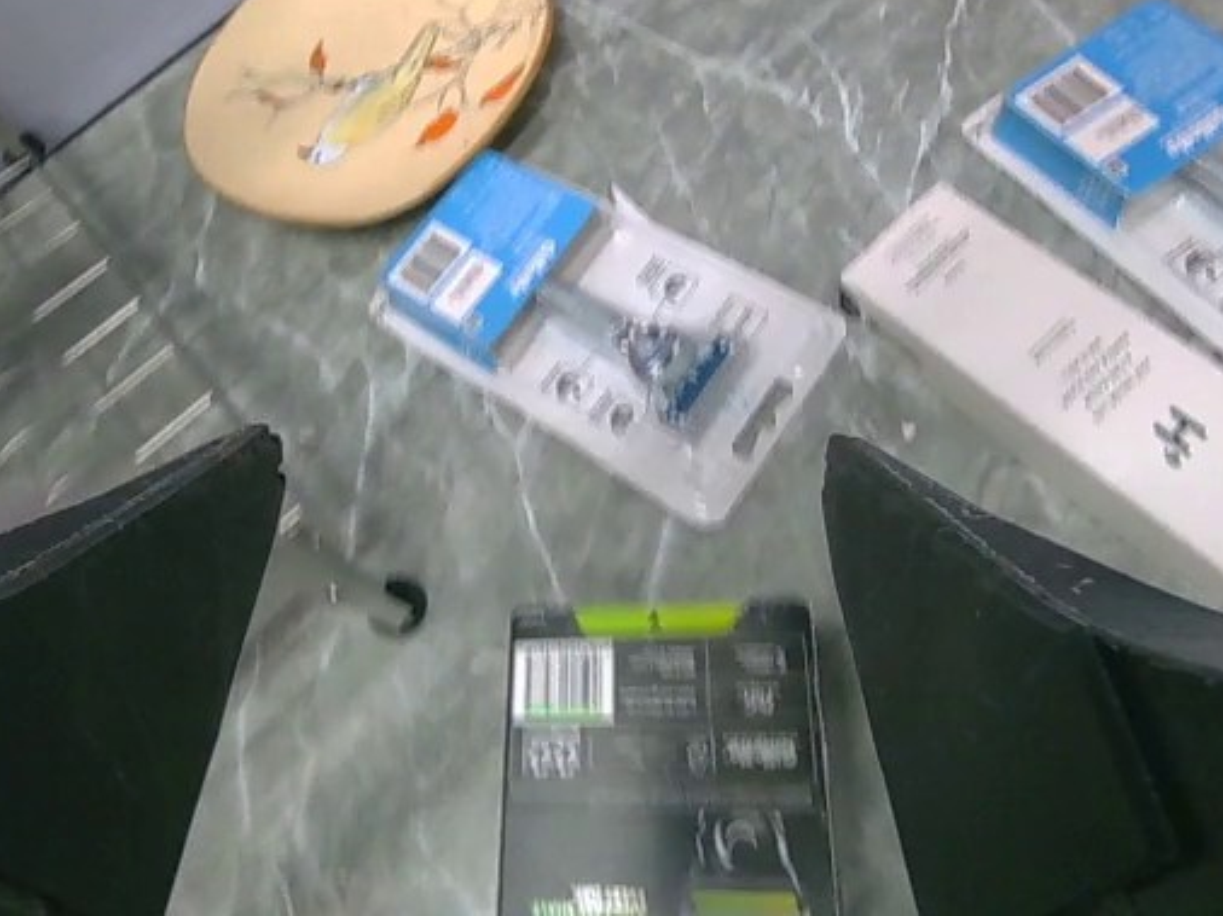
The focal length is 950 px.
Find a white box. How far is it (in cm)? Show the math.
Location: (1156, 438)
Endpoints: (1040, 470), (1140, 315)
Size in the image = √((1140 − 1040)² + (470 − 315)²) = 184 px
True size ≈ 6.3 cm
Distance = focal length × true size / size in the image = 950 × 6.3 / 184 = 32.5 cm
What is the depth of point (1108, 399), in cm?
31.3
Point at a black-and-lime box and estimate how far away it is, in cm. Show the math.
Location: (668, 748)
Endpoints: (508, 758), (825, 758)
Size in the image = 825 − 508 = 317 px
True size ≈ 9.4 cm
Distance = focal length × true size / size in the image = 950 × 9.4 / 317 = 28.2 cm
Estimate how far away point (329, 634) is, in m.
0.380
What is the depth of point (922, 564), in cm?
10.4
